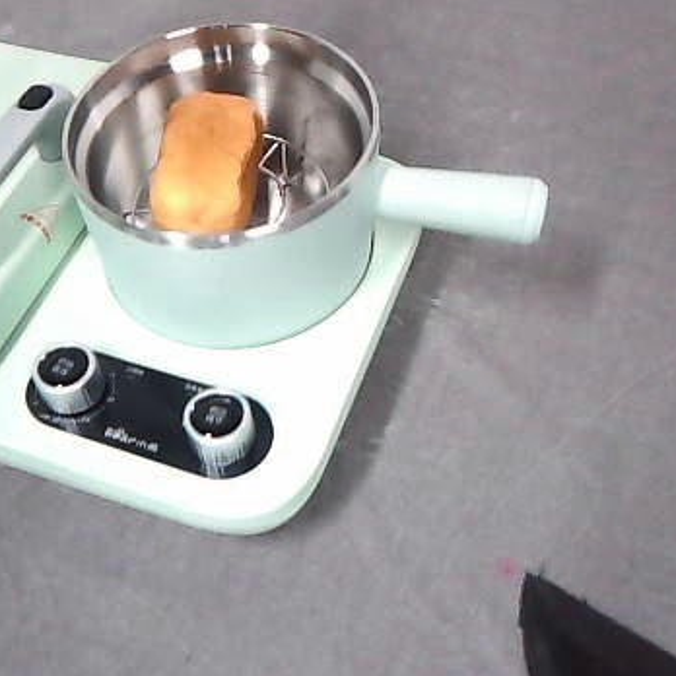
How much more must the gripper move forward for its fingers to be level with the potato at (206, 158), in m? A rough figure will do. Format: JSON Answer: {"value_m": 0.33}
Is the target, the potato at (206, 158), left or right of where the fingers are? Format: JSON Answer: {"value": "left"}
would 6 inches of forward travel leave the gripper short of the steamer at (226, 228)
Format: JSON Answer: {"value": true}
